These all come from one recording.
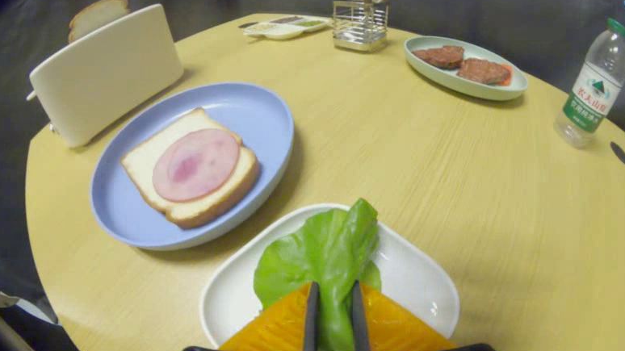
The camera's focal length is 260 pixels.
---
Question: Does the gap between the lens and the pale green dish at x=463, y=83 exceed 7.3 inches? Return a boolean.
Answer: true

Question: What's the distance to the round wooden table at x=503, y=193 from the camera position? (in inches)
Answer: 7.9

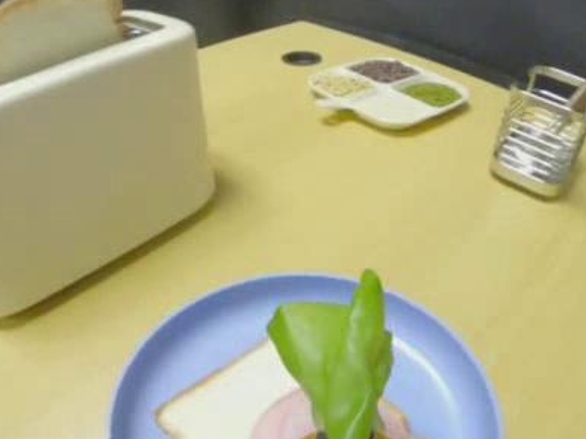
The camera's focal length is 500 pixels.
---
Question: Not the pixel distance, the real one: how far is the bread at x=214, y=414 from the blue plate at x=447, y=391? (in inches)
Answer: 5.2

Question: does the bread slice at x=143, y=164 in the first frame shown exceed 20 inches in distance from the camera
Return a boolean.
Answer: false

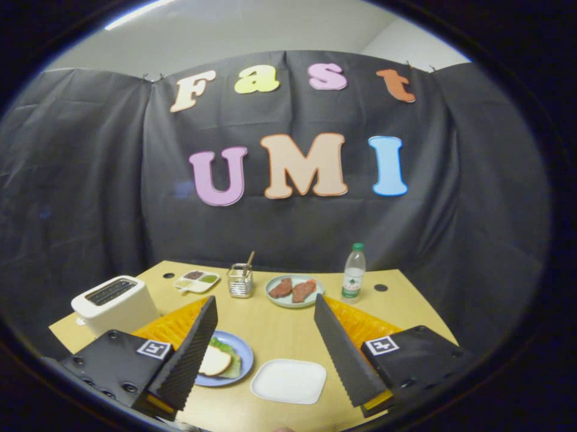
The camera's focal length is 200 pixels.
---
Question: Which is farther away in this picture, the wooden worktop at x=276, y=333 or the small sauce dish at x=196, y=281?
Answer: small sauce dish

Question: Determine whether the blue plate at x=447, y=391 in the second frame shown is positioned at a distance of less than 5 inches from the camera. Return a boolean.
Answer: false

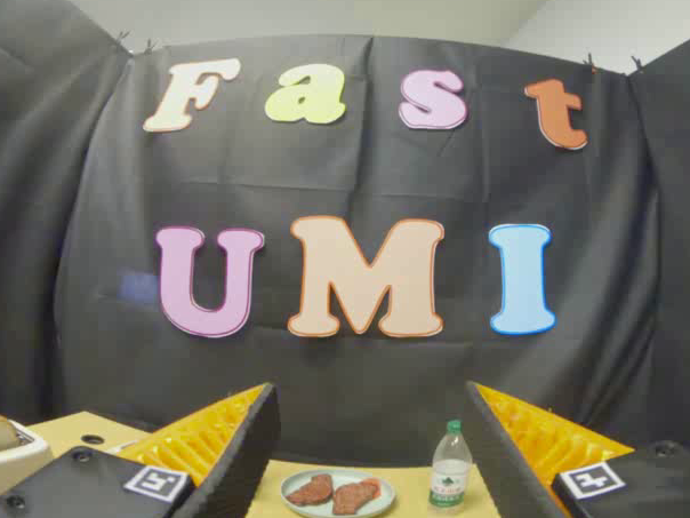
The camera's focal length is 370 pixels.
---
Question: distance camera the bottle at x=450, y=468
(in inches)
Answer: 18.5

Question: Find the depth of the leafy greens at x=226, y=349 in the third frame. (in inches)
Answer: 13.2

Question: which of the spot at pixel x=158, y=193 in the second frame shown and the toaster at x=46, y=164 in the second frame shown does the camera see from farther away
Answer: spot at pixel x=158, y=193 in the second frame shown

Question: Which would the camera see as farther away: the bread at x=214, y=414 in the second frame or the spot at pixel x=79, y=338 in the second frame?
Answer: spot at pixel x=79, y=338 in the second frame

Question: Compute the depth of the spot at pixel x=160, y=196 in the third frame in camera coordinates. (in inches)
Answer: 34.9

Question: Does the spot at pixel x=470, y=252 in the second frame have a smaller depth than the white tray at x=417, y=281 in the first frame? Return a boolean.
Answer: false

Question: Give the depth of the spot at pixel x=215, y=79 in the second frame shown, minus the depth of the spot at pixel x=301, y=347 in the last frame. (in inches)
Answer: -8.2

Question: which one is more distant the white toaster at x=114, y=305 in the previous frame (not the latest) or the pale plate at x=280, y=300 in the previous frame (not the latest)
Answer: pale plate

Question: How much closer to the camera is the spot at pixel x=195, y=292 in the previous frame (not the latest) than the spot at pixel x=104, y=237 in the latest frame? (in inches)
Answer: 11.8

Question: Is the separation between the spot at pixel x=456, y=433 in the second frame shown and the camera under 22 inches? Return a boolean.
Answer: true

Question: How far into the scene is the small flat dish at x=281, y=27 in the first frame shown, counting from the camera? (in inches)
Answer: 19.7

